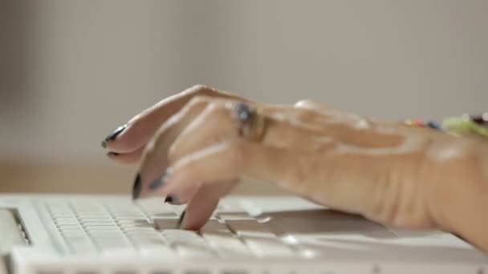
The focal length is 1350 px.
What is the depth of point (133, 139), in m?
0.685
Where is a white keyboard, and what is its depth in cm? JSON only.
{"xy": [163, 231], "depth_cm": 61.3}
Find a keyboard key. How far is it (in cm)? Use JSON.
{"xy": [227, 245], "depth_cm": 57.0}
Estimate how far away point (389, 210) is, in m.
0.586
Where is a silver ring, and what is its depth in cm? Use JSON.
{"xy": [249, 122], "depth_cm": 56.9}
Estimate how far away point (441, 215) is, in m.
0.584
